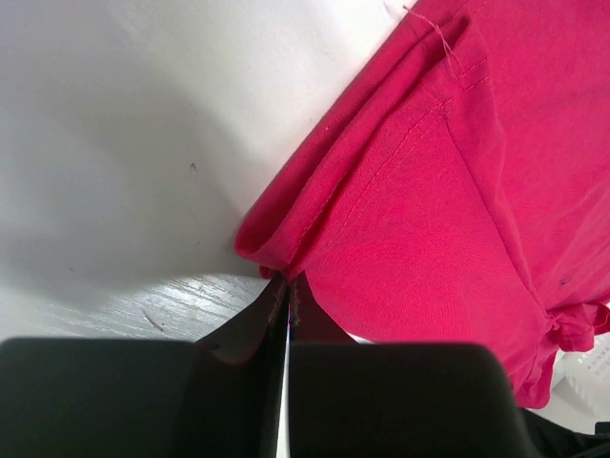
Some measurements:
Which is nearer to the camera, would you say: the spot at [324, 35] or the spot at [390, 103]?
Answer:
The spot at [324, 35]
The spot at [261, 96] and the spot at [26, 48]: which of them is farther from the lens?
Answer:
The spot at [261, 96]
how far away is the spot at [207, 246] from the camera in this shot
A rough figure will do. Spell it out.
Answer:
Twelve centimetres
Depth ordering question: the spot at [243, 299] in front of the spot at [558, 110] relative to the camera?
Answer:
Yes
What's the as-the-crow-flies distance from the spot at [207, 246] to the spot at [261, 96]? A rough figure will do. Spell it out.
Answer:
Five centimetres
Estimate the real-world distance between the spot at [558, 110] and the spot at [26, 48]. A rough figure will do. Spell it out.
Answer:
Twenty-two centimetres
